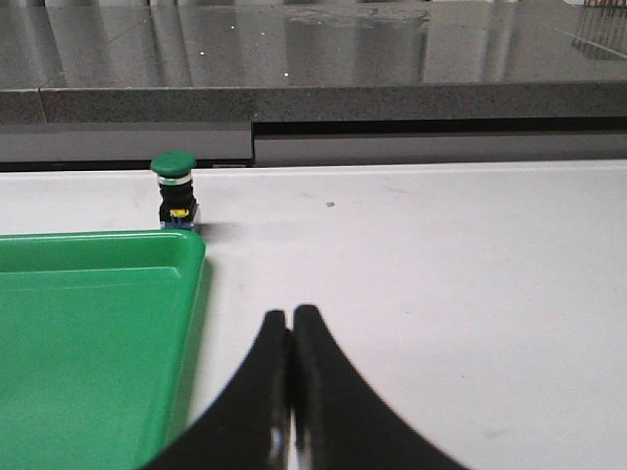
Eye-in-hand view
The remaining forward travel before the fingers are even with the green cap located at (170, 165) is 31.6 centimetres.
Looking down the gripper's axis, the fingertips are behind the green tray located at (72, 322) by 22.0 centimetres.
The lateral correction needed for the green tray located at (72, 322) is to the left.
